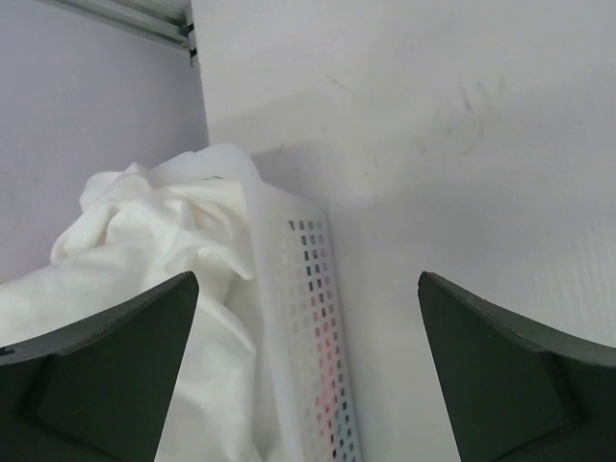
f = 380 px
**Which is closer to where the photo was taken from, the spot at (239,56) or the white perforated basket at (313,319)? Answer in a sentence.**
In this photo, of the spot at (239,56) and the white perforated basket at (313,319), the one closer to the camera is the white perforated basket at (313,319).

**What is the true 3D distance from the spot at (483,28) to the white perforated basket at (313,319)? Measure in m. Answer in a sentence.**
The distance separating the spot at (483,28) and the white perforated basket at (313,319) is roughly 0.209 m.

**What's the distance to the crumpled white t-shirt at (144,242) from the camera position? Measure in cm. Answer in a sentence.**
The distance between the lens and the crumpled white t-shirt at (144,242) is 24.3 cm.

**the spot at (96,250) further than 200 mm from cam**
Yes.

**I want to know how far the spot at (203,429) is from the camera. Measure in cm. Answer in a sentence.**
Seen from the camera, the spot at (203,429) lies at a depth of 21.6 cm.

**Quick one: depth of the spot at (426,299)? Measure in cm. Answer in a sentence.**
Seen from the camera, the spot at (426,299) lies at a depth of 14.2 cm.

